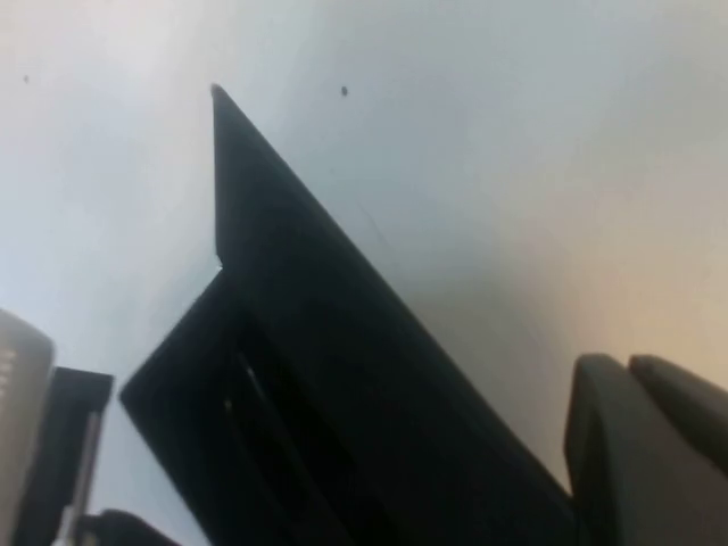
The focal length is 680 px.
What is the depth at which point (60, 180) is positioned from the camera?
1.036 ft

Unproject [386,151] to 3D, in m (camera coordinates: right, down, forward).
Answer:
(0.011, -0.043, 0.230)

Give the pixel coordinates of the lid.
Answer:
(342, 377)

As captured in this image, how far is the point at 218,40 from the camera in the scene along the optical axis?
0.886 ft

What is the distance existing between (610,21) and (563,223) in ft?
0.190

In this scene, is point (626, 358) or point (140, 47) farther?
point (140, 47)

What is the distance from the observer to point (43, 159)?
32.3 centimetres

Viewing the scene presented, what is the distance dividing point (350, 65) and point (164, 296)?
119 millimetres

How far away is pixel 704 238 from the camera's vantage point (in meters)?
0.180

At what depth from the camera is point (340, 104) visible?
24.0 centimetres

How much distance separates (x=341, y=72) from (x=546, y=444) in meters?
0.141

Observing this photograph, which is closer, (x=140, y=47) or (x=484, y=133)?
(x=484, y=133)

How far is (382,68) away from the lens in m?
0.232

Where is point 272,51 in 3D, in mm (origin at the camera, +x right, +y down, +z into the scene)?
(-30, -85, 256)

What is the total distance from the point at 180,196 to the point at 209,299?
7.2cm

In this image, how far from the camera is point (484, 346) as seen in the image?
0.209 meters

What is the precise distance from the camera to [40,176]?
0.324 meters
